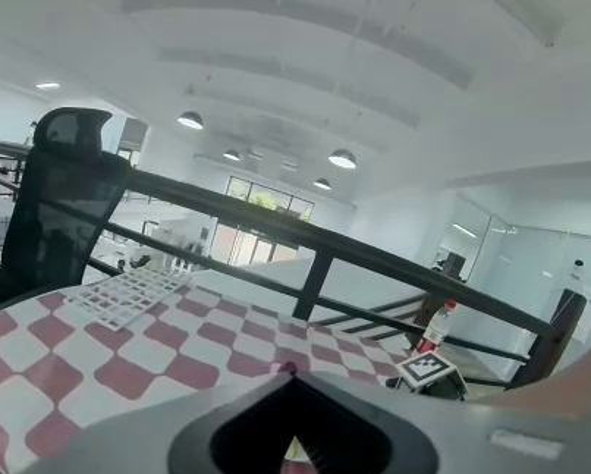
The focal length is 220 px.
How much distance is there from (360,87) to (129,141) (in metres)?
5.147

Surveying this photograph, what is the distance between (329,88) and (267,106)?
1.309 meters

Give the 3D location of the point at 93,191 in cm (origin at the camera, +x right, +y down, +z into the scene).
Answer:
(-62.2, -16.3, 54.2)

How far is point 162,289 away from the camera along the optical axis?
1.795ft

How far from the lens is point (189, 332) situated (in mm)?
426

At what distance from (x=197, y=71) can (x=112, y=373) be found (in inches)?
201.47

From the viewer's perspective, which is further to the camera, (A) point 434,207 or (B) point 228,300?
(A) point 434,207

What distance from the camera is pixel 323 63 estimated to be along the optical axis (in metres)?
3.287

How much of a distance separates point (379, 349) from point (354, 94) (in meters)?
4.322

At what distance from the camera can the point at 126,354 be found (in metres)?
0.292

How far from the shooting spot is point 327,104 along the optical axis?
4.059 meters

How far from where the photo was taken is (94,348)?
26.6 cm

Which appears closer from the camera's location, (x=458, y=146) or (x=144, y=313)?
(x=144, y=313)

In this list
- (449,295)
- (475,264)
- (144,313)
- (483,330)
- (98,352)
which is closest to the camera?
(98,352)

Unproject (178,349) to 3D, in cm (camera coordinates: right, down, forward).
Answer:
(-22.7, 21.4, 35.9)

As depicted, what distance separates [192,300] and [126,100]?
543.8cm

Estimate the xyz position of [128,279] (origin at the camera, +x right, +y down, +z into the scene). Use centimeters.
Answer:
(-46.9, 10.8, 52.0)

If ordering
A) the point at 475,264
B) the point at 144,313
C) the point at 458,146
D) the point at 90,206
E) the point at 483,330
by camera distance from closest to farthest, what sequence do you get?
the point at 144,313 < the point at 90,206 < the point at 458,146 < the point at 483,330 < the point at 475,264

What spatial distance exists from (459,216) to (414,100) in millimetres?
2162

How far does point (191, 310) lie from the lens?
513 mm

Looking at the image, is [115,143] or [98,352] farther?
[115,143]

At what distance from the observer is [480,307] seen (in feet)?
2.461

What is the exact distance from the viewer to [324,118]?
4329 millimetres
